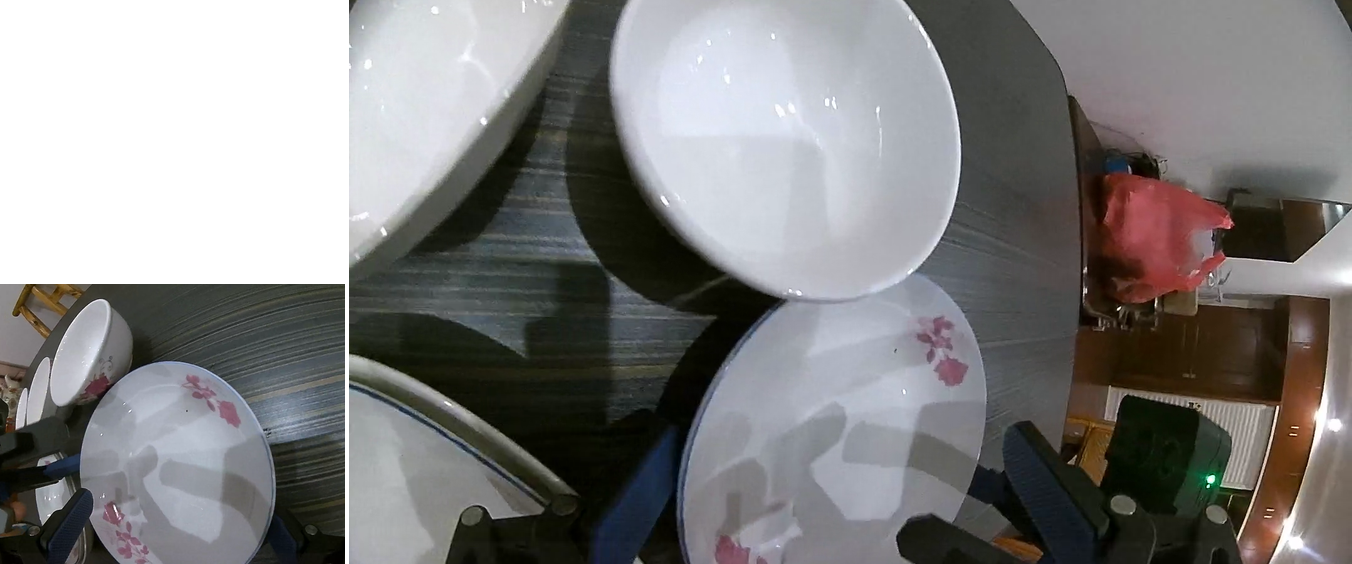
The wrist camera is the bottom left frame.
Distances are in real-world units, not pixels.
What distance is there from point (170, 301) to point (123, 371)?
100mm

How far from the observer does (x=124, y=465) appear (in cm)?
16.7

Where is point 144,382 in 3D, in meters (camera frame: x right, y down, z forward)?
(-0.021, -0.031, 0.141)

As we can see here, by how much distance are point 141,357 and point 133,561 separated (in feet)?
0.658

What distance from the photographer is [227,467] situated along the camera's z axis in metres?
0.110

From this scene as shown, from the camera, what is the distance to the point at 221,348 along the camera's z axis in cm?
14.0

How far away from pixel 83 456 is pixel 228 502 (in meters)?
0.140

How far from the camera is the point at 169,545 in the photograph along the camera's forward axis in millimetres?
129

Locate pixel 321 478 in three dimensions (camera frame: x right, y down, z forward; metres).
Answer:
(0.095, 0.033, 0.089)

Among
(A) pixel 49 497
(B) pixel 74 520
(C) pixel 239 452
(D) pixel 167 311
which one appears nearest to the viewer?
(B) pixel 74 520

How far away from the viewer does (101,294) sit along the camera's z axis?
28.4cm

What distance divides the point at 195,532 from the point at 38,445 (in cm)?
11.7

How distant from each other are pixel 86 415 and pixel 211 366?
0.177 m

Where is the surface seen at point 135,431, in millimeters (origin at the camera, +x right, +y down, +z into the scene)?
(-31, 6, 159)

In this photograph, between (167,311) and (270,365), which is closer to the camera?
(270,365)

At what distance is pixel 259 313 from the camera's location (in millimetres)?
123

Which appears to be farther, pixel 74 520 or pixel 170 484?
pixel 170 484

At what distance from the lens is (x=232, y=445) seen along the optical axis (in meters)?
0.106

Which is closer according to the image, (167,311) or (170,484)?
(170,484)

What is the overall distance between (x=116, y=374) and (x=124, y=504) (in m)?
0.118

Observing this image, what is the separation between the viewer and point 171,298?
17.9 cm

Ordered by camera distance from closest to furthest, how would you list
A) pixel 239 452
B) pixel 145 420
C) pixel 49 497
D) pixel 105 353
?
pixel 239 452, pixel 105 353, pixel 145 420, pixel 49 497

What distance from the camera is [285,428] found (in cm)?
10.8
